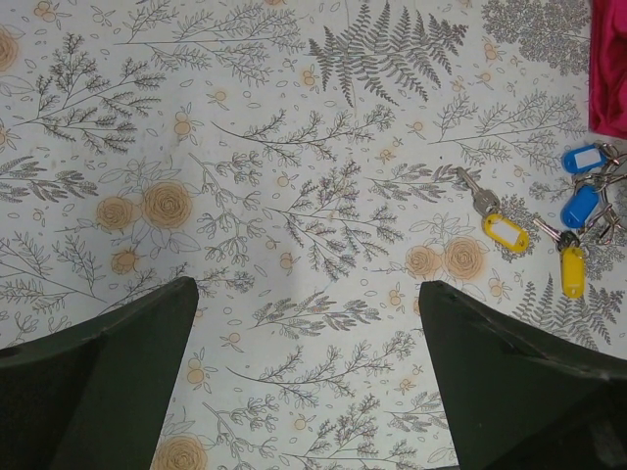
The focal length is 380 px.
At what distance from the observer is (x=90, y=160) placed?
30.1 centimetres

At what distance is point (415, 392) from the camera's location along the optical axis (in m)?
0.329

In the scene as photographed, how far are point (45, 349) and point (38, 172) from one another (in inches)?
11.05

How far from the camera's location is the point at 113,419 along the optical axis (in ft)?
0.290

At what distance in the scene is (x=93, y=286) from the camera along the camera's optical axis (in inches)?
11.60

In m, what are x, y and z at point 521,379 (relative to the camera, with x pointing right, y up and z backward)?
(0.043, -0.029, -0.079)

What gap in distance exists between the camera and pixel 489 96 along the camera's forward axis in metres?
0.361

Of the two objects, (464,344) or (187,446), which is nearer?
(464,344)

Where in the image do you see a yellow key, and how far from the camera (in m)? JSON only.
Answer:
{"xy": [505, 232], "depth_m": 0.348}

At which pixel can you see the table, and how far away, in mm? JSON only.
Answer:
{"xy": [295, 147], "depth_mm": 328}

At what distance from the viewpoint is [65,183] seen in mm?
297

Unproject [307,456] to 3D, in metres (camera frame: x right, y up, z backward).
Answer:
(-0.007, -0.178, -0.311)

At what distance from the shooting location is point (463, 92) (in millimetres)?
357

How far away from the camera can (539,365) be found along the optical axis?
2.88 inches

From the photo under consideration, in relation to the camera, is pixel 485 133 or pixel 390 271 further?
pixel 485 133

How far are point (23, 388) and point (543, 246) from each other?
0.397 m

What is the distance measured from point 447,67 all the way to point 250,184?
21.7 centimetres

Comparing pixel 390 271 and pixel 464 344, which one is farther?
pixel 390 271

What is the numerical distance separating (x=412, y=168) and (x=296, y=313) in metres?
0.165
